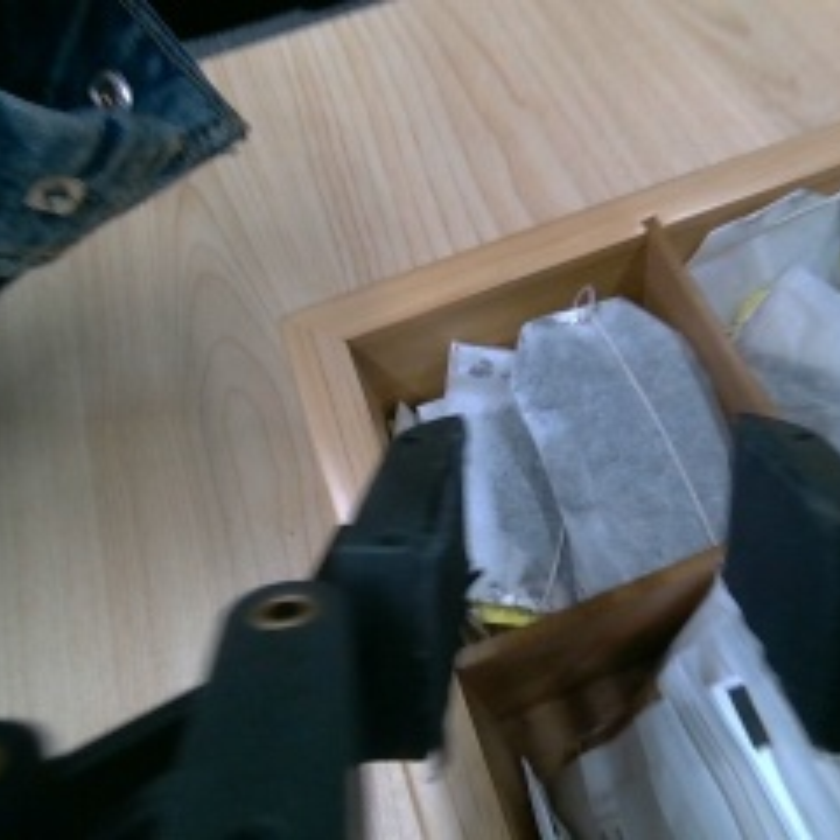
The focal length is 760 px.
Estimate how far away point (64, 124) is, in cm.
14.0
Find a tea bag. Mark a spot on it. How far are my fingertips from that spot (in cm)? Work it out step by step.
Where the fingertips would meet: pixel (594, 464), depth ≈ 11.2 cm
Tea bag: pixel (614, 397), depth ≈ 15.0 cm
Ahead = object depth - fingertip depth = 15.0 - 11.2 = 3.8 cm
Right of the fingertips ≈ 0.7 cm
Down from the fingertips ≈ -1.1 cm
Total distance = √(ahead² + right² + down²) = √(3.8² + 0.7² + (-1.1)²) = 4.0 cm
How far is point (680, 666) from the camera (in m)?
0.123
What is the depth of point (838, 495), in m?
0.077
